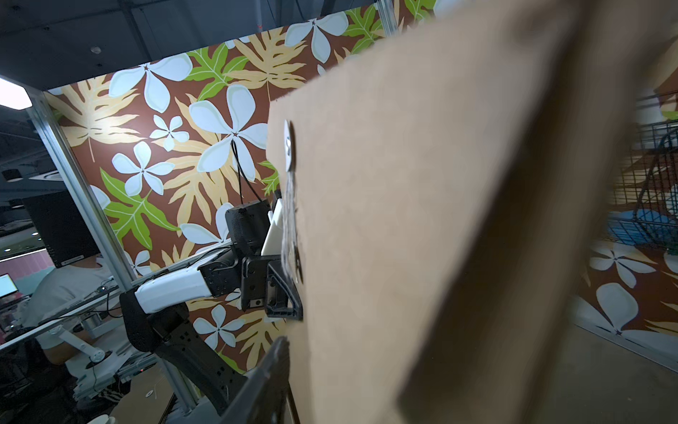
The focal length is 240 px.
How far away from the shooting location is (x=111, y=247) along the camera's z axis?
0.653m

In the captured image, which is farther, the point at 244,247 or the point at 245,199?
the point at 245,199

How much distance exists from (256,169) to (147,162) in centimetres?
29.5

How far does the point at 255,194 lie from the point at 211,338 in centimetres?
45.9

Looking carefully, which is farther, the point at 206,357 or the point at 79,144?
the point at 79,144

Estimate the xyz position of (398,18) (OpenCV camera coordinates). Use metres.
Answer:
(0.195, -0.590, 0.785)

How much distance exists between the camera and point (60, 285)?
0.983 m

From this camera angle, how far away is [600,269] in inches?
20.21

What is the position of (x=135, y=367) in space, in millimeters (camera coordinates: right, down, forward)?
(-908, 649, 1068)

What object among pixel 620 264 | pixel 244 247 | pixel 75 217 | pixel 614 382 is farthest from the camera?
pixel 75 217

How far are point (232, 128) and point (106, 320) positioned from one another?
735mm

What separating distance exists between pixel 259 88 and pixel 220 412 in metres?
0.779

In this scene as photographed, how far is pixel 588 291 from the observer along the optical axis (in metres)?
0.552

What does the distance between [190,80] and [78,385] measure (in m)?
1.323

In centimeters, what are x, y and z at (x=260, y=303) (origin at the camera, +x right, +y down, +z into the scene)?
(-10.3, 11.1, 31.6)

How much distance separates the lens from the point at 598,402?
41.8cm

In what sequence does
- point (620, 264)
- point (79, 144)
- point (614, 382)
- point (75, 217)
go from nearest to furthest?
point (614, 382) < point (620, 264) < point (79, 144) < point (75, 217)

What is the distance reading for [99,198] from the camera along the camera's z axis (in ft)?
2.154

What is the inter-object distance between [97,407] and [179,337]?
1.336 metres

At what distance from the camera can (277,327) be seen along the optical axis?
83.3 cm

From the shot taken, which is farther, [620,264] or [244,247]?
[620,264]

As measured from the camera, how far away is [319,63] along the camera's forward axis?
2.561 feet

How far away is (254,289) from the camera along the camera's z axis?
308 millimetres
